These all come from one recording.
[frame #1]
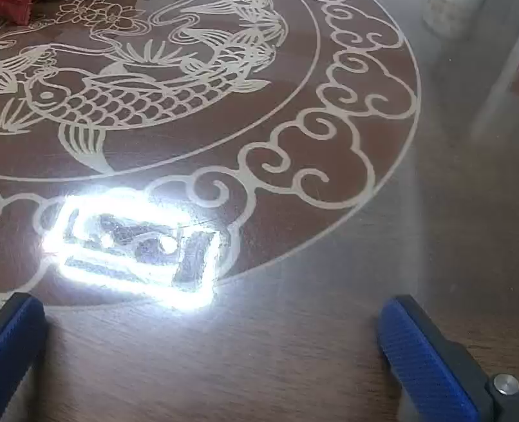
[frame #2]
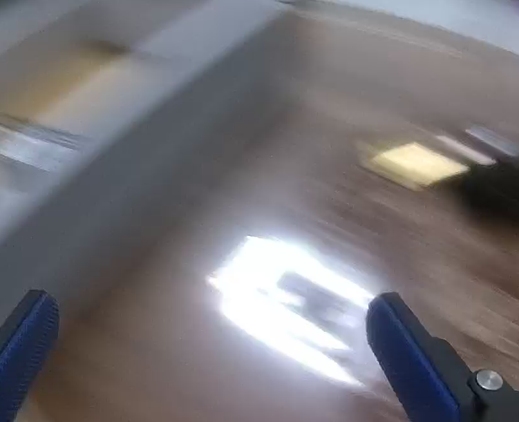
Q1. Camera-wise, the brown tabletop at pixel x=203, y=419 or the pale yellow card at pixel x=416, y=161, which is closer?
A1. the brown tabletop

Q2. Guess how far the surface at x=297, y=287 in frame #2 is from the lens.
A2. 10 inches

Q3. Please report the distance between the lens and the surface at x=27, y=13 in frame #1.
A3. 8 inches

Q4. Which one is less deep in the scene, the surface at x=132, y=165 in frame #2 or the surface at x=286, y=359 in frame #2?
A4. the surface at x=286, y=359 in frame #2

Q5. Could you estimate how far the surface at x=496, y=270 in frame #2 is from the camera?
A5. 10 inches

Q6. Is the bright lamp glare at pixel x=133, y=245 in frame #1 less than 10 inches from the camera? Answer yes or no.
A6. yes

